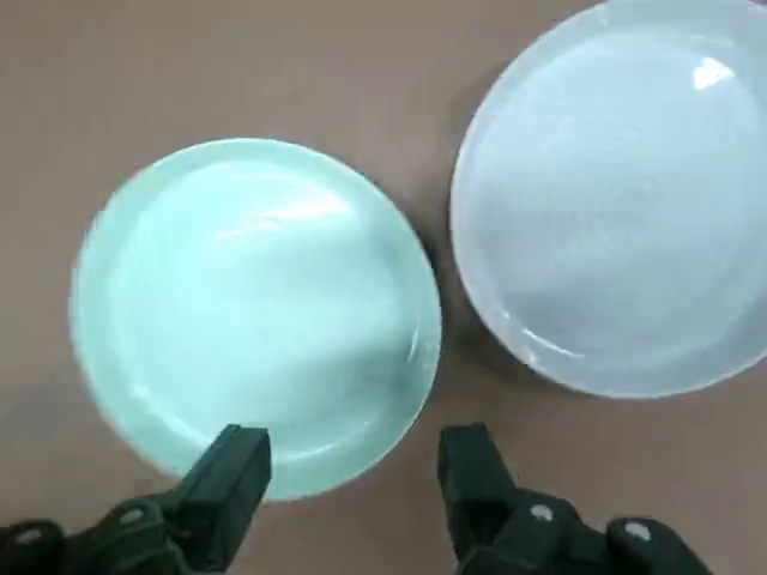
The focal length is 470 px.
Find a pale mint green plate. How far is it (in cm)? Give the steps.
Location: (254, 288)
Opposite edges: (75, 268), (436, 360)
Size in the image = sqrt((436 - 75)^2 + (360 - 268)^2) = 373 px
True size ≈ 18.8 cm
Distance from the camera = focal length * true size / size in the image = 470 * 18.8 / 373 = 23.7 cm
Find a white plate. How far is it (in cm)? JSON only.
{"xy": [608, 204], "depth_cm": 23.2}
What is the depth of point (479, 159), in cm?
22.5
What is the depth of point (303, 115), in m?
0.231
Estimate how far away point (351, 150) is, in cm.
23.4
